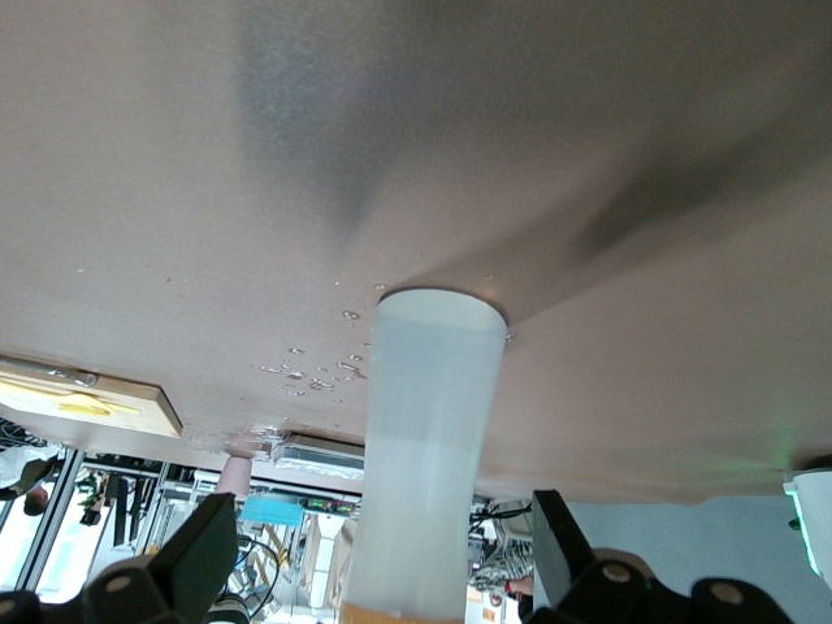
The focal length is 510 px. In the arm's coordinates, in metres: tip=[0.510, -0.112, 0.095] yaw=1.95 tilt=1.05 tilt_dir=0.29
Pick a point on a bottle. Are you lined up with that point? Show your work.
Bottle: pixel (429, 443)
Going straight down, the gripper lands at: (429, 235)
Gap right in the image ≈ 0.011 m
Gap up in the image ≈ -0.053 m
Image right, in the arm's axes = (cos(yaw), sin(yaw)) = (cos(1.95), sin(1.95)) = (-0.370, 0.929)
Image up, in the arm's axes = (-sin(yaw), cos(yaw)) = (-0.929, -0.370)
Move = gap right × image right + gap up × image up = 0.011 × (-0.370, 0.929) + (-0.053) × (-0.929, -0.370) = (0.045, 0.030) m
Goal = tip + move = (0.510, -0.112) + (0.045, 0.030) = (0.555, -0.082) m
Distance to move = √(0.045² + 0.030²) = 0.054 m
Lined up (within 0.02 m)? 0.054 ≥ 0.02, so no
